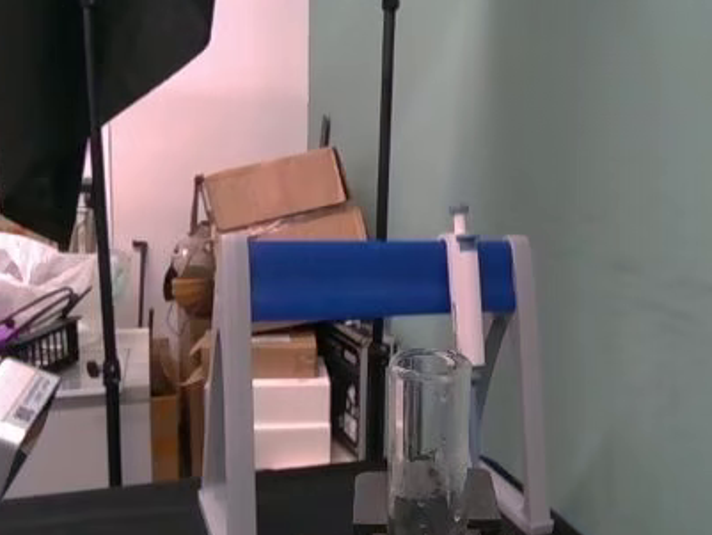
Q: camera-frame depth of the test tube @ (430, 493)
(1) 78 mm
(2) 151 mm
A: (2)
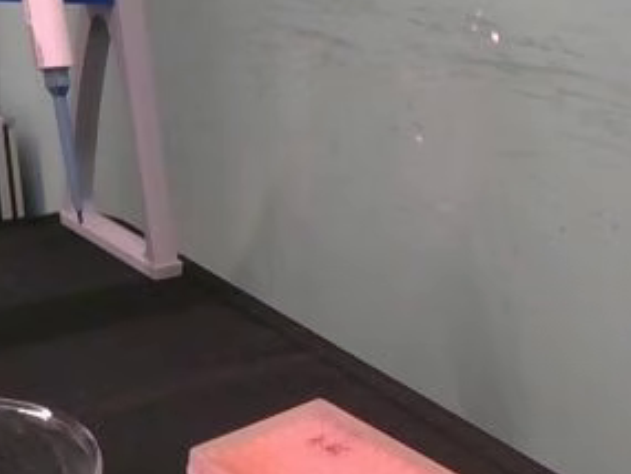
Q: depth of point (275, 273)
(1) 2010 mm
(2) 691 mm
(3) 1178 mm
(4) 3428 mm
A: (3)
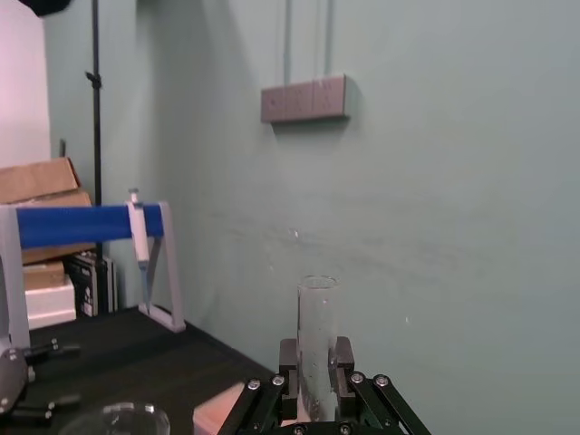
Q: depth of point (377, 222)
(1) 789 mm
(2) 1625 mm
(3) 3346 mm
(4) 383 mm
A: (1)
